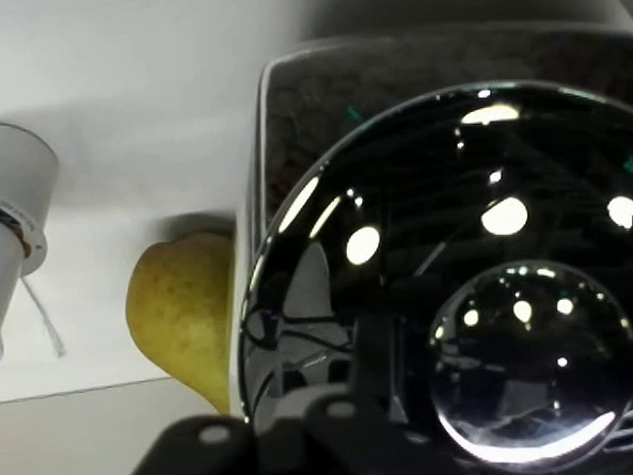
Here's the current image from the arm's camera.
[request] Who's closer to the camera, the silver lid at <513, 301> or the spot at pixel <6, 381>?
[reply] the silver lid at <513, 301>
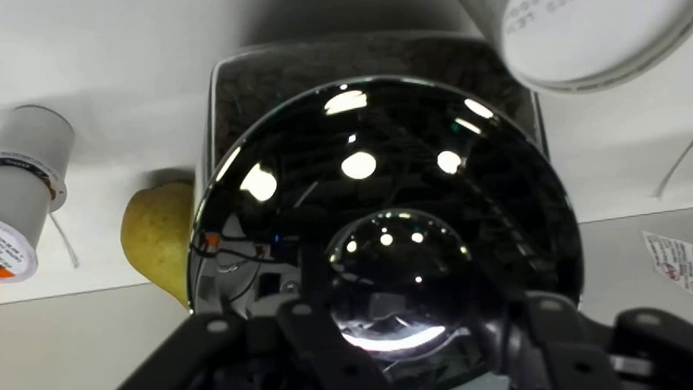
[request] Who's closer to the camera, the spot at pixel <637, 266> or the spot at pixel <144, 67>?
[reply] the spot at pixel <144, 67>
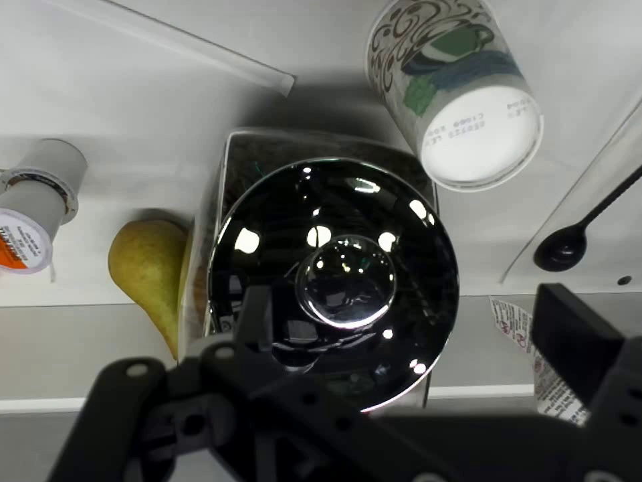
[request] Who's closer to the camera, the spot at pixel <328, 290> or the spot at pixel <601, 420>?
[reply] the spot at pixel <601, 420>
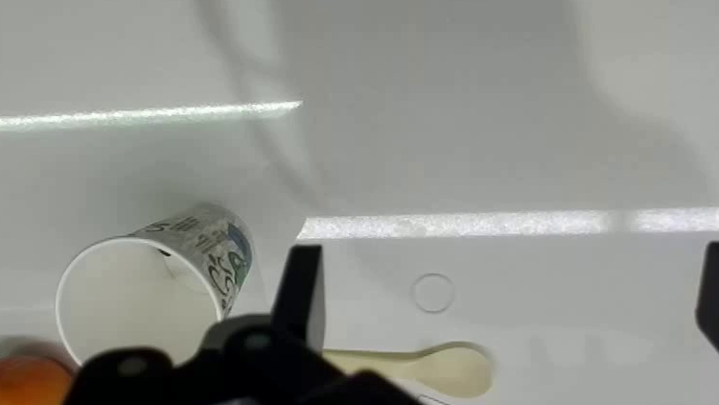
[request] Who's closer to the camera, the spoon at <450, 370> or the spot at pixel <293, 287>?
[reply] the spot at pixel <293, 287>
